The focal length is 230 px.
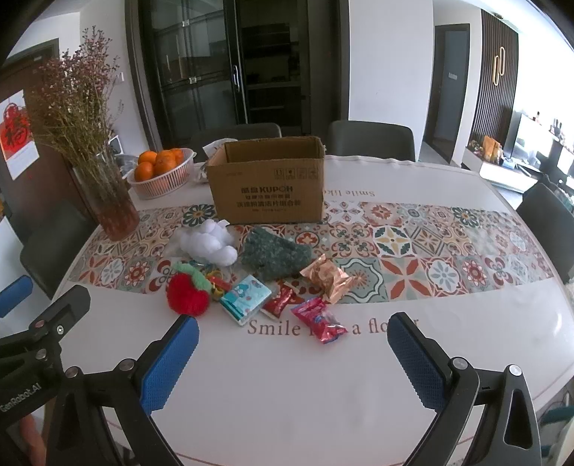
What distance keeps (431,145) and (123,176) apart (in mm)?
4060

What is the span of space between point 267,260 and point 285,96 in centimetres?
317.3

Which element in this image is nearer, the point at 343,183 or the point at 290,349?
the point at 290,349

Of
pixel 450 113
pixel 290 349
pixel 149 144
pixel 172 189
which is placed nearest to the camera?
pixel 290 349

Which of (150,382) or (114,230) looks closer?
(150,382)

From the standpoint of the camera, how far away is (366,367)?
272 mm

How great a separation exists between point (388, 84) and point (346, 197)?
48.59 inches

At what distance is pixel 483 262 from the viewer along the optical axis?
1.254 feet

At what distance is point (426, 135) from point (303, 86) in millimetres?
2694

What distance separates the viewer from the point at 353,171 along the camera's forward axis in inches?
27.32

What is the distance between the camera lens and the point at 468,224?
1.579ft

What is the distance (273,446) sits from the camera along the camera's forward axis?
0.198 metres

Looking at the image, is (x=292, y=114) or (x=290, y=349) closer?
(x=290, y=349)

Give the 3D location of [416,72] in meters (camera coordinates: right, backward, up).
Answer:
(0.869, -1.105, 1.125)

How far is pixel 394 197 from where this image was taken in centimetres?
57.5

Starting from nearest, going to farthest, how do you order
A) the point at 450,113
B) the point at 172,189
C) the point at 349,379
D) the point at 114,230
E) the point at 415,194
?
the point at 349,379
the point at 114,230
the point at 415,194
the point at 172,189
the point at 450,113

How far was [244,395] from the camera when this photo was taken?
0.254 metres

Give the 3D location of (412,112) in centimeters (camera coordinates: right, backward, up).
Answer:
(88.8, -131.9, 88.6)

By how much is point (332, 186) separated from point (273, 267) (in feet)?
1.098

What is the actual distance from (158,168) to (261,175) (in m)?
0.407

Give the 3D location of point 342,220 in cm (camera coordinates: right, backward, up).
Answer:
(12.5, -51.2, 3.0)

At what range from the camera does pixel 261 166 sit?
41.9 cm

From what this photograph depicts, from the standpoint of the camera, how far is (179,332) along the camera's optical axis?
88 millimetres
